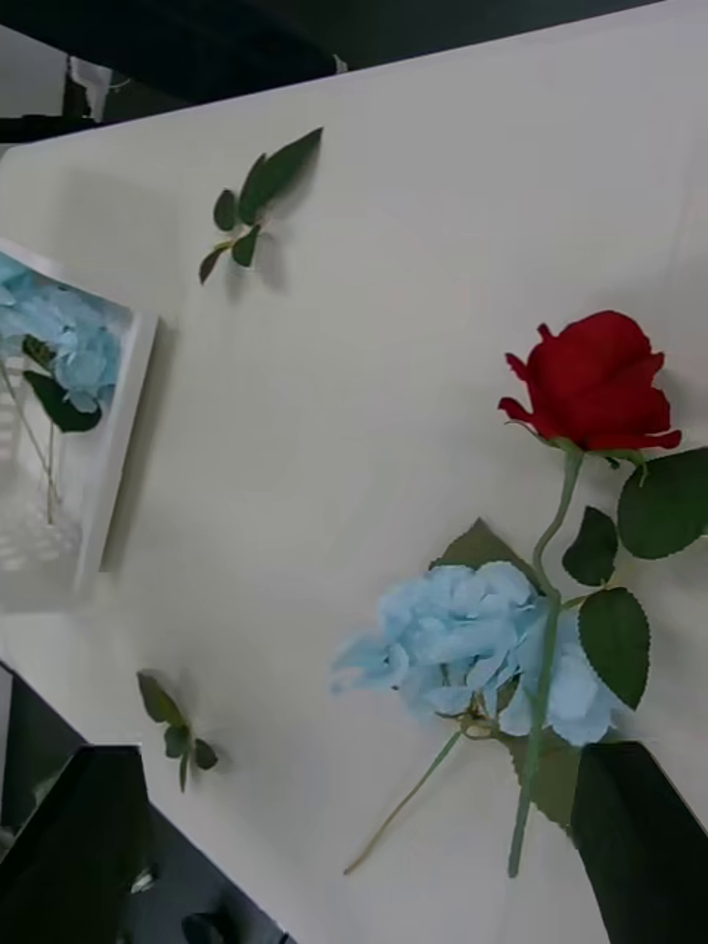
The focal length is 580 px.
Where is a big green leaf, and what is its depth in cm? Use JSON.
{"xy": [615, 634], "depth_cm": 28.0}
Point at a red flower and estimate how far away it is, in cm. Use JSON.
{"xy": [598, 381], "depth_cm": 27.2}
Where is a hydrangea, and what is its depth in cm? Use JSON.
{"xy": [441, 640], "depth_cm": 31.7}
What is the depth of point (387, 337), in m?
0.43
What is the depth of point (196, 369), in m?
0.56
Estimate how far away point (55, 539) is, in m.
0.71
